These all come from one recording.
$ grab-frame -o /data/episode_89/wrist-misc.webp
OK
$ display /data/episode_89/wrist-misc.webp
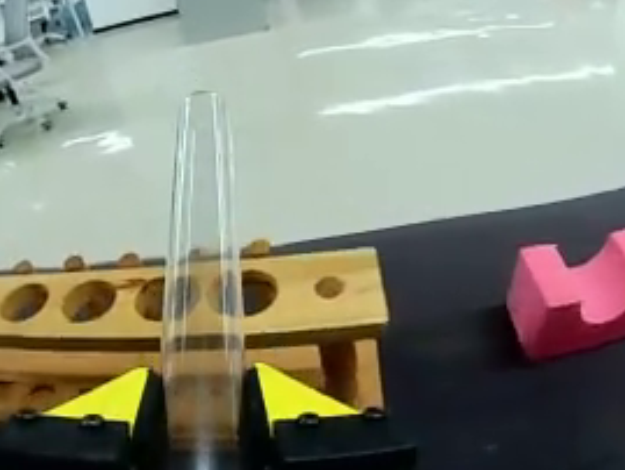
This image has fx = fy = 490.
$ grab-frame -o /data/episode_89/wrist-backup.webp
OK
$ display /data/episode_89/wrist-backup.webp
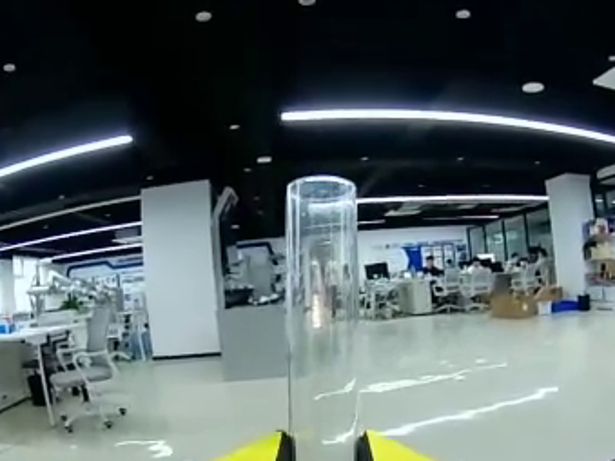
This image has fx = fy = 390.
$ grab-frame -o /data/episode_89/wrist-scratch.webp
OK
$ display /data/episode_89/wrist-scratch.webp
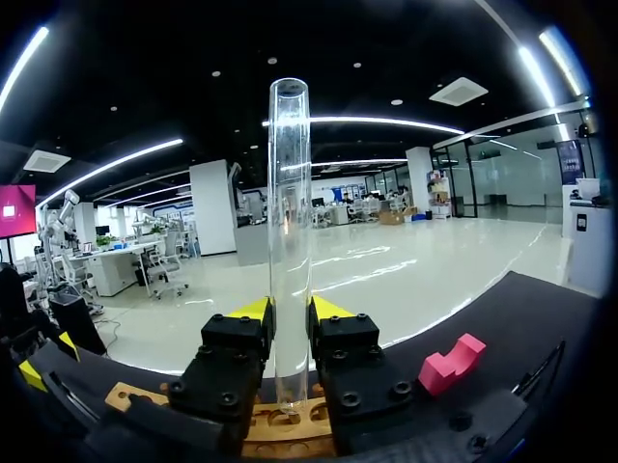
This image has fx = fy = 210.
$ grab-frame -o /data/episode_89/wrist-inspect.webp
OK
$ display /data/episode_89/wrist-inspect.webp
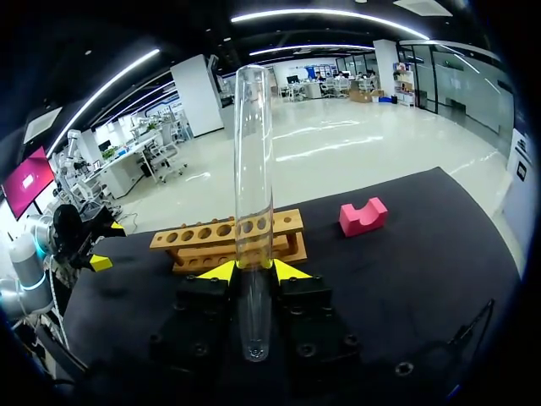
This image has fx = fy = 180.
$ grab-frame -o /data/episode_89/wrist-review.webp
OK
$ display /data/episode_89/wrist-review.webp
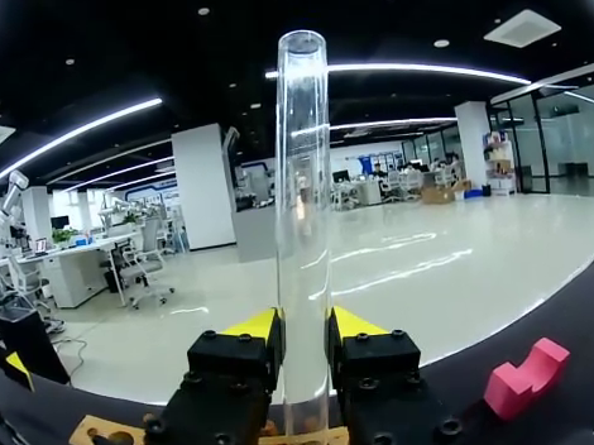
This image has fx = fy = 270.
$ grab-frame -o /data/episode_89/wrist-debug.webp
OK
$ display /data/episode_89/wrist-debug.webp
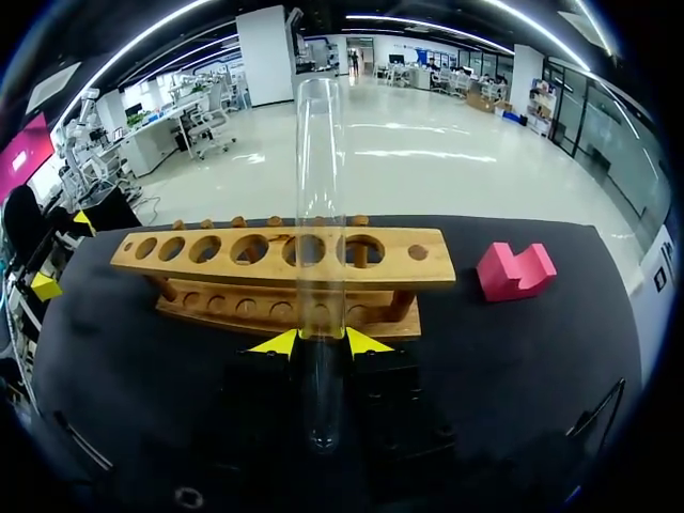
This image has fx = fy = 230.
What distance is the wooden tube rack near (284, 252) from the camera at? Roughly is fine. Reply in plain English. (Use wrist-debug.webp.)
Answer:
Its depth is about 0.1 metres.
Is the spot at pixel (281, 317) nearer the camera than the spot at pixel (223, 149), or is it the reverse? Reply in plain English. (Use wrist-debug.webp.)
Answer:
The spot at pixel (281, 317) is closer.
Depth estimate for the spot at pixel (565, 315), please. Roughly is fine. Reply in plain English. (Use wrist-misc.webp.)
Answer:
Around 0.2 metres.
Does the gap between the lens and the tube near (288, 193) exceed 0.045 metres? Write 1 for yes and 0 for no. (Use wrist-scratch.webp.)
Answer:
1
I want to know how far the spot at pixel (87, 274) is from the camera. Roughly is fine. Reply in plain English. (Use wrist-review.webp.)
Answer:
It's 2.8 metres away.
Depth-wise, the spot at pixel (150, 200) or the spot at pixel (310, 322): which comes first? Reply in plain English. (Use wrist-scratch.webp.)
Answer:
The spot at pixel (310, 322) is closer to the camera.
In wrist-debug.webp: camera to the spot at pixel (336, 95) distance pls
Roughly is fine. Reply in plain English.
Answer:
It's 0.1 metres away.
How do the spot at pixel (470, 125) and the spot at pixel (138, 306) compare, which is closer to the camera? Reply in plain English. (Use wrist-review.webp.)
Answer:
The spot at pixel (138, 306) sits closer.
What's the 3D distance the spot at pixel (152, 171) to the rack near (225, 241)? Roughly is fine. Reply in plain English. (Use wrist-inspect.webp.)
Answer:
Somewhere around 3.5 metres.
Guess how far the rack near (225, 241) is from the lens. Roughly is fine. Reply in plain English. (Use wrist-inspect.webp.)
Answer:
That's 0.2 metres.
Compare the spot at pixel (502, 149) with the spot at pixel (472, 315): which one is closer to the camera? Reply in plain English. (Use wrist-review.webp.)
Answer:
The spot at pixel (472, 315), it seems.
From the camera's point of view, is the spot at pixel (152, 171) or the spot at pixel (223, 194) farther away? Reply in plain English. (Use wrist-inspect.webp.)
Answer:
Probably the spot at pixel (152, 171).
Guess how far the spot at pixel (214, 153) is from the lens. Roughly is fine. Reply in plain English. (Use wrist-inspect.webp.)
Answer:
Its depth is about 3.3 metres.
